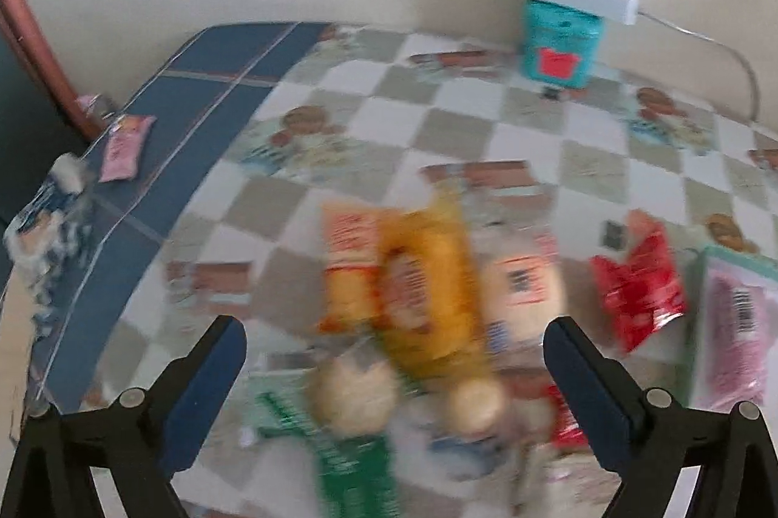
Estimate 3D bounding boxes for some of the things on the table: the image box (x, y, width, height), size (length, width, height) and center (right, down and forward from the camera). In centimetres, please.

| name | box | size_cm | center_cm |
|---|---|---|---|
| beige round object | [445, 376, 62, 62] | [3.5, 3.5, 3.6] | [5.0, 9.1, 20.6] |
| beige round object | [308, 355, 91, 84] | [4.5, 4.5, 4.8] | [-1.8, 8.5, 21.1] |
| red snack packet | [590, 224, 96, 128] | [7.4, 6.4, 4.3] | [17.5, 2.7, 21.7] |
| yellow snack bag | [378, 195, 106, 184] | [9.3, 5.6, 7.0] | [2.3, 2.3, 22.3] |

